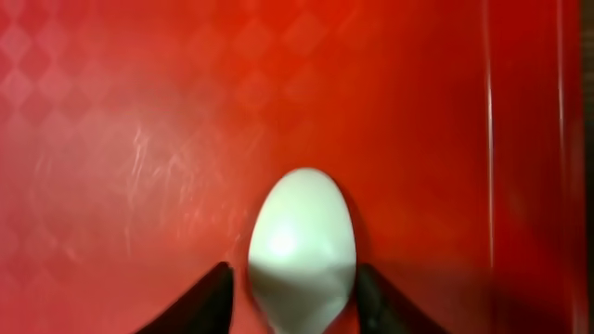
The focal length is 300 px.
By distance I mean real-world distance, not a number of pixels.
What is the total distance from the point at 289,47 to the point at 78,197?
0.314ft

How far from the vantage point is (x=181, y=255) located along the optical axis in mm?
107

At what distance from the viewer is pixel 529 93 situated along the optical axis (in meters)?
0.084

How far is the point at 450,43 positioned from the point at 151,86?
0.102 metres

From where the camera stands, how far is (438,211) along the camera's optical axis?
94 mm

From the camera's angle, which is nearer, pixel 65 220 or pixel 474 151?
pixel 474 151

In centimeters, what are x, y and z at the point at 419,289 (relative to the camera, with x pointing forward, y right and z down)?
(9.4, 3.9, 3.9)

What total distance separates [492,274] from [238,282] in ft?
0.264

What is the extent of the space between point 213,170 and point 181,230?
0.080 ft

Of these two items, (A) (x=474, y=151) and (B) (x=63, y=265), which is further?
(B) (x=63, y=265)

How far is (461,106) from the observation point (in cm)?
9.3

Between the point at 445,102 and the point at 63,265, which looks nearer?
the point at 445,102

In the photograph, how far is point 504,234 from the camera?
0.089 metres

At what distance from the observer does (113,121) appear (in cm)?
11.1

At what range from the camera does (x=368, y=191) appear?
0.318ft

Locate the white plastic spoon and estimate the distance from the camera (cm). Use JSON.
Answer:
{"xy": [302, 243], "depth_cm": 8.8}

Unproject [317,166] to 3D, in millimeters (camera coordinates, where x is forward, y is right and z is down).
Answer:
(99, 8, 0)

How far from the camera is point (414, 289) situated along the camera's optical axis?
3.72 inches
